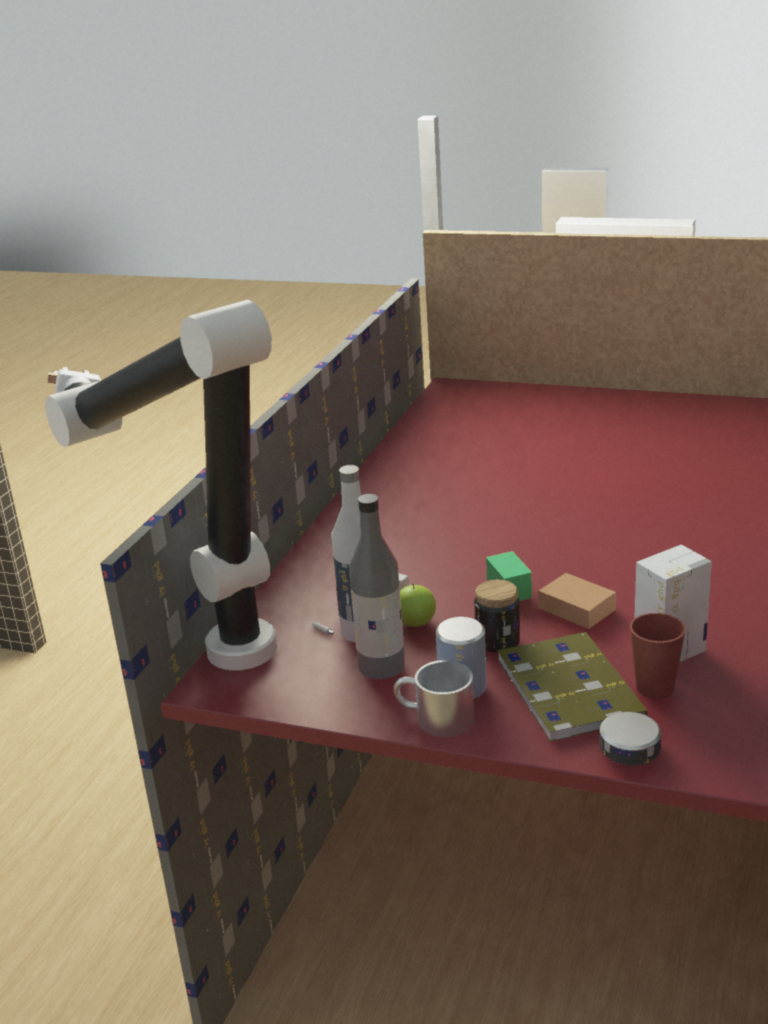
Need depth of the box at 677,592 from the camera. Looks like 1.82 m.
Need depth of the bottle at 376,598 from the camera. Looks like 1.83 m.
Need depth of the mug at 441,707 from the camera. Looks like 1.73 m.
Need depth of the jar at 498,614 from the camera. Looks like 1.90 m.
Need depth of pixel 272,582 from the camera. Looks like 2.19 m.
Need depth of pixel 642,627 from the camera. Looks like 1.82 m.
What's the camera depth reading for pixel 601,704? Around 1.77 m.
